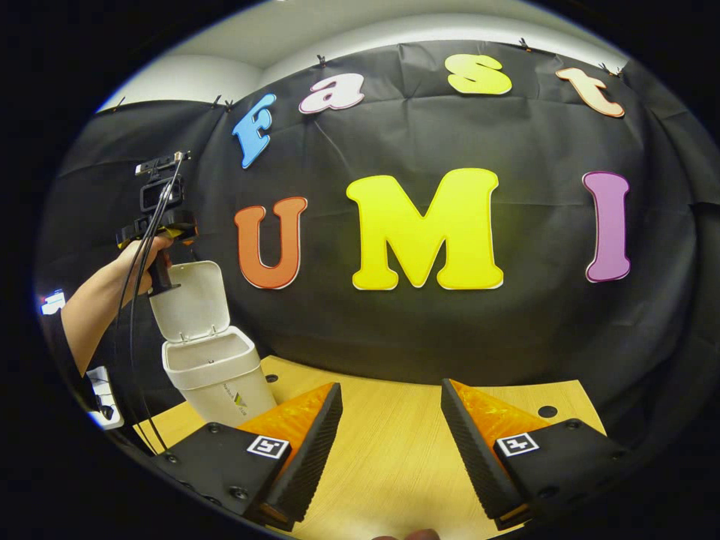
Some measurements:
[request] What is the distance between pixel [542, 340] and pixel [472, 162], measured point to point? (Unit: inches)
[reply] 20.2 inches
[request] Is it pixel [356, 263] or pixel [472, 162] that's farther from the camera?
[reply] pixel [356, 263]
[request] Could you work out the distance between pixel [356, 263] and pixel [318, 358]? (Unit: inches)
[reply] 15.4 inches
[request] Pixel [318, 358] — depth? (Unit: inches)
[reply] 28.6 inches
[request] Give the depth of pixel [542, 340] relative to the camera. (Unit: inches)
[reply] 16.9 inches
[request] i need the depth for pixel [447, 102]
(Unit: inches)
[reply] 18.0 inches
